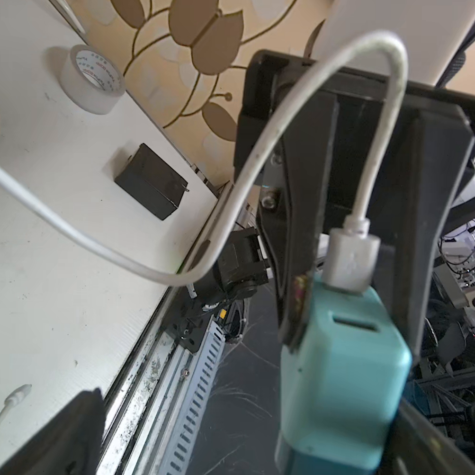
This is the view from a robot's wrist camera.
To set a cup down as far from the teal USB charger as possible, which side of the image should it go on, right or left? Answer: left
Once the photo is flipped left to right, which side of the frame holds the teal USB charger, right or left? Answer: left
